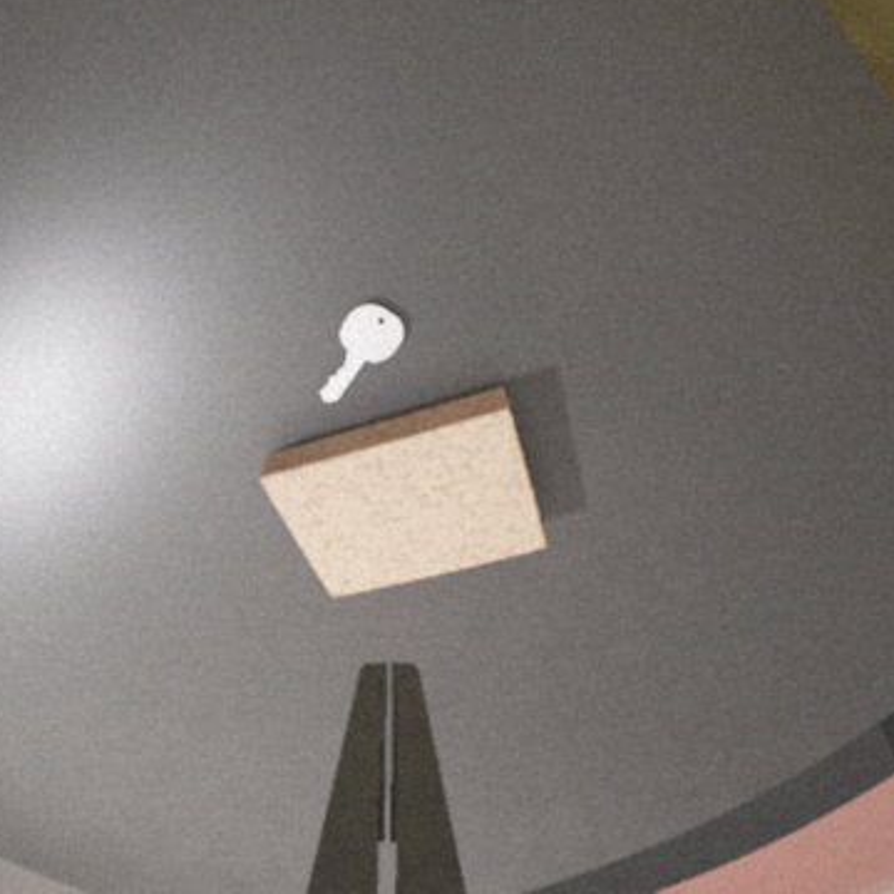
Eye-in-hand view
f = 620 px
does the key fall within 9.8 cm of gripper tips
(Y/N) -> N
Quick one: lateral offset from the jaws to the box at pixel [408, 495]? -> right: 0.9 cm
I need to center on the spot at pixel [284, 209]. Shift left or right? -> left
How far left or right of the fingertips is the spot at pixel [885, 217]? -> right: 25.9 cm
